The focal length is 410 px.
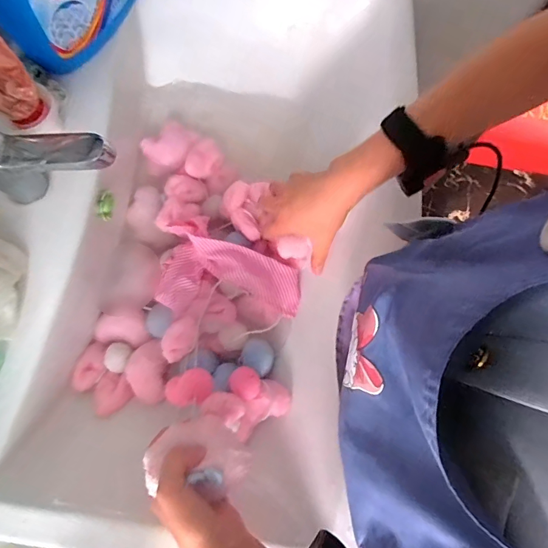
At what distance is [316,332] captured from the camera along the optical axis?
51.7cm

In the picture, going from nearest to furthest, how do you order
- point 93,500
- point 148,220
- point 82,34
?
point 93,500
point 82,34
point 148,220

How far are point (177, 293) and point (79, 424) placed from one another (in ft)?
0.62

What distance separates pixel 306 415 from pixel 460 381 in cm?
30.8

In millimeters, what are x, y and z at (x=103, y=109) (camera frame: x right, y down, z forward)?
(-238, -231, 574)

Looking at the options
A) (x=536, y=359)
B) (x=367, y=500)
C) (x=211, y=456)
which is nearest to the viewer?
(x=536, y=359)

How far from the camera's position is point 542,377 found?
0.17m

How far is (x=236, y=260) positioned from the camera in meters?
0.51

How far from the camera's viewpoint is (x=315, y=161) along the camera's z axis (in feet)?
2.07

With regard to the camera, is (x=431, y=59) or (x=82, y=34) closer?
(x=82, y=34)

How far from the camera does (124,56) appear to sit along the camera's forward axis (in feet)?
1.87

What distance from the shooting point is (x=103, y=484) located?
440 mm

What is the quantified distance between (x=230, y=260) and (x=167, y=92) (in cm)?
28.1

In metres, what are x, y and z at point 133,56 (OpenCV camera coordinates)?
(-0.196, -0.306, 0.575)

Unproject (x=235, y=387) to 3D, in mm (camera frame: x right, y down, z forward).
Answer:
(-44, 130, 471)

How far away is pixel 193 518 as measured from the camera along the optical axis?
1.081ft

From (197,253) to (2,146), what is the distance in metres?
0.23

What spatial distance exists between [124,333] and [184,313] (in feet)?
0.29

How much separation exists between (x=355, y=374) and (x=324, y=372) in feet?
0.81

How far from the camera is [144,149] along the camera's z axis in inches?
23.05

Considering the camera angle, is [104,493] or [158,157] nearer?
[104,493]

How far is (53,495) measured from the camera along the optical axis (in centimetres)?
41.6

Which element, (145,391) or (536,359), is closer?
(536,359)
